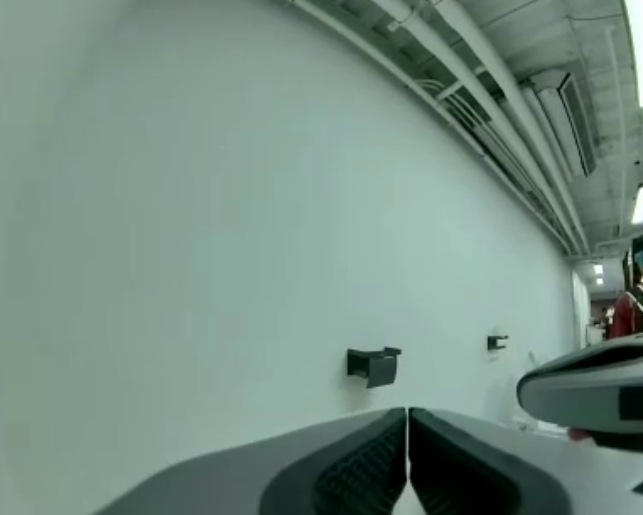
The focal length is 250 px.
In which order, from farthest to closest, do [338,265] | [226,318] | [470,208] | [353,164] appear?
[470,208] → [353,164] → [338,265] → [226,318]

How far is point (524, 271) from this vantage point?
6.043ft

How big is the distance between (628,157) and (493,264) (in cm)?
193.9

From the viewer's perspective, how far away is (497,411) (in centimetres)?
128.2

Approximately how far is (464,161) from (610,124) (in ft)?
4.67

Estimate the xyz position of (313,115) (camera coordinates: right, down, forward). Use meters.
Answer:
(-0.055, -0.553, 0.970)

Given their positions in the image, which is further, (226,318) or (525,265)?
(525,265)

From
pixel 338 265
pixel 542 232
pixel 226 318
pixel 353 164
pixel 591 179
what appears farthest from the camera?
pixel 542 232

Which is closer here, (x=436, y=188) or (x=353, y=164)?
(x=353, y=164)

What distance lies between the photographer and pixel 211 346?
67.6 centimetres

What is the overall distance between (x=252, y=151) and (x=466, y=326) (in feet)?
4.37

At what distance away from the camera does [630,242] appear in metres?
2.17

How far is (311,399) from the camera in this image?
76.8cm

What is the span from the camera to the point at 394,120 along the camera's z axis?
3.998 feet

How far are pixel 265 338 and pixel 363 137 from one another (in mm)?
903

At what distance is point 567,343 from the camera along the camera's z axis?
2.60 m

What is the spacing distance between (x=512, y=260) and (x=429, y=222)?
45.92 inches

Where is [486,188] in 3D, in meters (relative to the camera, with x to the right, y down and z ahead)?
(1.236, -0.578, 1.663)

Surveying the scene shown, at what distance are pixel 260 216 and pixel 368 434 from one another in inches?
30.83

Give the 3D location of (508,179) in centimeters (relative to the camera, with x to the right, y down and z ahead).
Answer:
(155.0, -72.8, 175.7)

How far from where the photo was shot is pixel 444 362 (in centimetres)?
109.8

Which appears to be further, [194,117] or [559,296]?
[559,296]

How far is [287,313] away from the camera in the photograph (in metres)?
0.80
